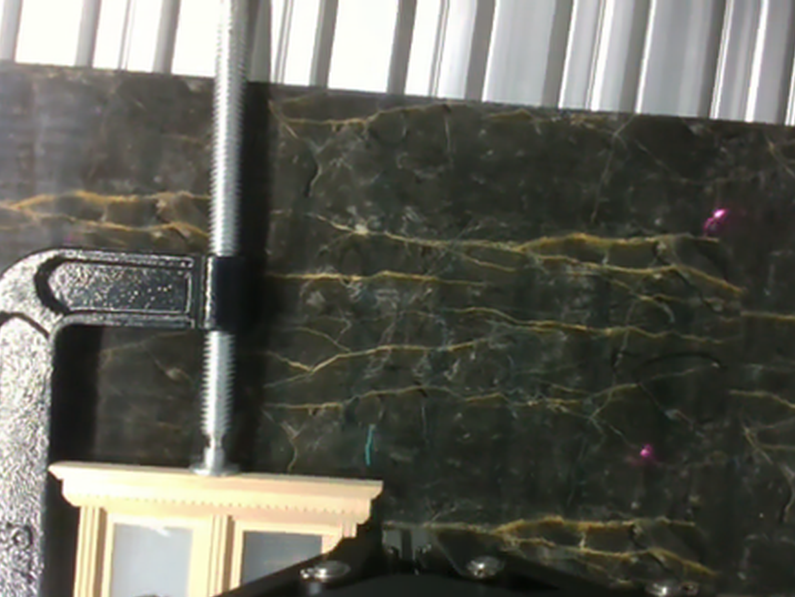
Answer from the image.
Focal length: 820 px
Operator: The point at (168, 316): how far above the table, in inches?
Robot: approx. 0.6 inches
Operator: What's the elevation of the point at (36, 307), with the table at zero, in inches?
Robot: approx. 0.6 inches
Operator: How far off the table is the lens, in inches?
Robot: approx. 16.9 inches
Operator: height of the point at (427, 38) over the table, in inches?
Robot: approx. 0.0 inches
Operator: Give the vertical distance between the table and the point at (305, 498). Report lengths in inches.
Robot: approx. 0.8 inches
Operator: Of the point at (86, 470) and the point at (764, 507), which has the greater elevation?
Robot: the point at (86, 470)
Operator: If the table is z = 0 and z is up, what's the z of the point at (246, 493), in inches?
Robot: approx. 0.8 inches
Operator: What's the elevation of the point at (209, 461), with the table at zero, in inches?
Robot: approx. 0.7 inches
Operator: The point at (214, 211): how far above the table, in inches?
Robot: approx. 0.7 inches
